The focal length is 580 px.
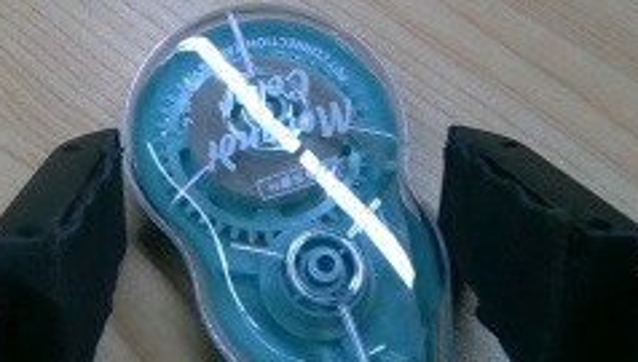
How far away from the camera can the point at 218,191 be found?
97mm

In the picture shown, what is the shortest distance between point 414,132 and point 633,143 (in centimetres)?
4.4

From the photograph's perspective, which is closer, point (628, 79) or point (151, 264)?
point (151, 264)

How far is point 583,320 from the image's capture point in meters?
0.07

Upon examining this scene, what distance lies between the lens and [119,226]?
0.09 metres

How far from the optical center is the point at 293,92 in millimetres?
102

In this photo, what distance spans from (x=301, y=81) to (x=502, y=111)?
0.05 metres

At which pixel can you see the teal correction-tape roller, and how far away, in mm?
[282, 221], 97 mm

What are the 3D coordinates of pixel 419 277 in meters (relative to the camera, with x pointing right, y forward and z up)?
(0.015, 0.097, -0.015)

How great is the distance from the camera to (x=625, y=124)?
127 millimetres

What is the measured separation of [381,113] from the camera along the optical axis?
4.08 inches

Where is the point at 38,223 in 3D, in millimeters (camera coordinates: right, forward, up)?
(-33, 64, -5)

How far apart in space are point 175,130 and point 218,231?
0.065 ft

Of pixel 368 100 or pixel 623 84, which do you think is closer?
pixel 368 100

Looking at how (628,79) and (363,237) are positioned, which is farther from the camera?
(628,79)

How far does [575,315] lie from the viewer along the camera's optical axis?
0.236ft

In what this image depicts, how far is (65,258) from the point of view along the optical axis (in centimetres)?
6.5
